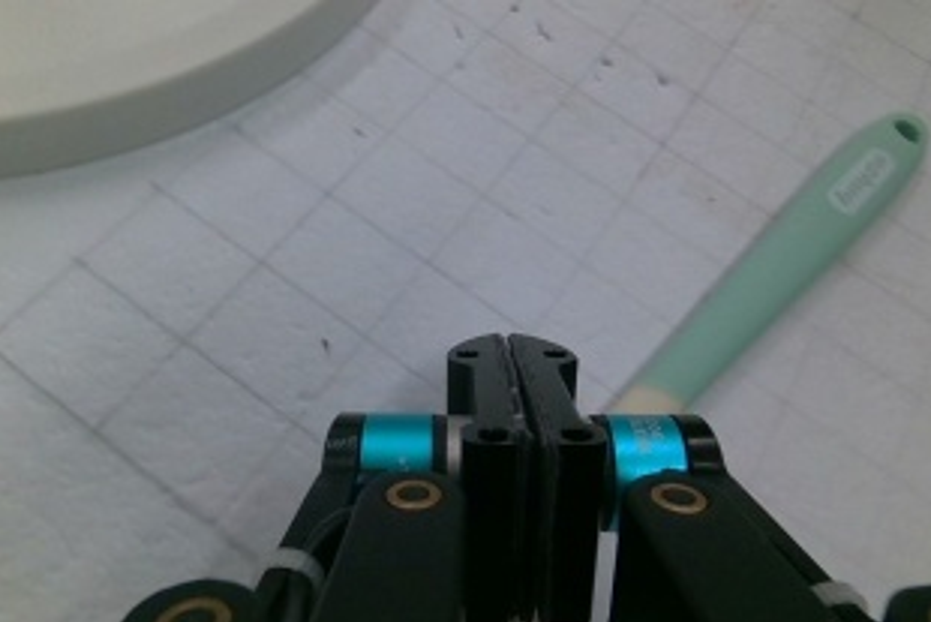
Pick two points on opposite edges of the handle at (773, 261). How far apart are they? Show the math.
Actual size ~ 1.5 cm
Edges: (751, 240), (803, 290)
Size in pixels = sqrt((803 - 751)**2 + (290 - 240)**2) = 72 px
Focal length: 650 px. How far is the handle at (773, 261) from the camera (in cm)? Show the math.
Distance from the camera = focal length * actual size / size in pixels = 650 * 1.5 / 72 = 13.5 cm
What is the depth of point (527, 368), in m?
0.089
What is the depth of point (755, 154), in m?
0.149
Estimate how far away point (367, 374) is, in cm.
11.4
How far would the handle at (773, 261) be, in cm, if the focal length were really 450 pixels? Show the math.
Distance from the camera = focal length * actual size / size in pixels = 450 * 1.5 / 72 = 9.4 cm
